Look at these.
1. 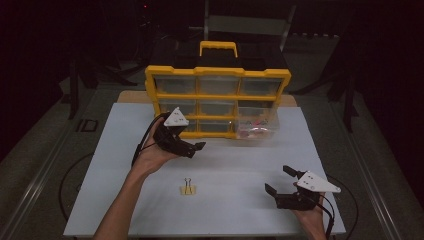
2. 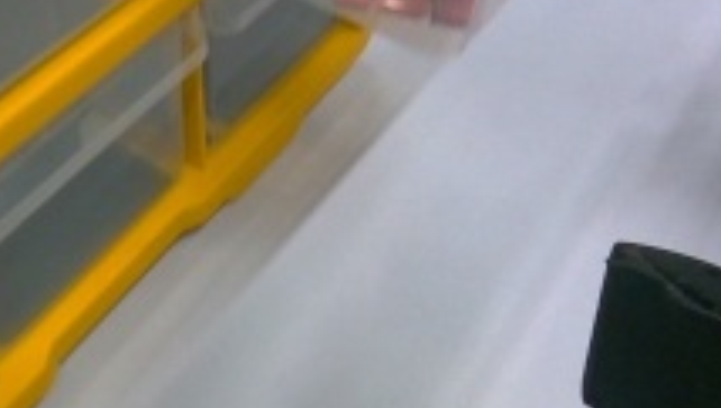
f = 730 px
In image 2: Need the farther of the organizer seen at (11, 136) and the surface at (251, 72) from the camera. surface at (251, 72)
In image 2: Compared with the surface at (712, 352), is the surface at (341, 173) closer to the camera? no
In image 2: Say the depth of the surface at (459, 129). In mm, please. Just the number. 376
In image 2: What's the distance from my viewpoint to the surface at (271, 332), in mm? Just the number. 286
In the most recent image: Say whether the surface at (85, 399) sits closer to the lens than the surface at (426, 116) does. yes
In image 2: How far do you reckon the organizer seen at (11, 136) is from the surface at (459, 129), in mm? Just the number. 237
